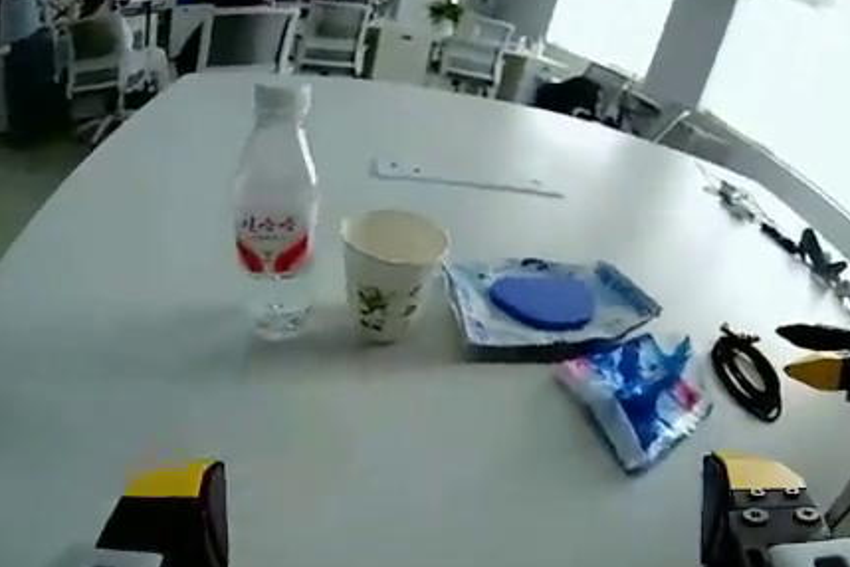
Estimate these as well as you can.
Input: With left and right reversed by mistake, which of the white paper cup or the blue wipes packet at (640, 387) would be picked as 'the one on the left'?
Output: the blue wipes packet
Input: After rotating the frame by 180°, which direction from the blue wipes packet at (640, 387), right or left, would you look to find the white paper cup?
Output: right
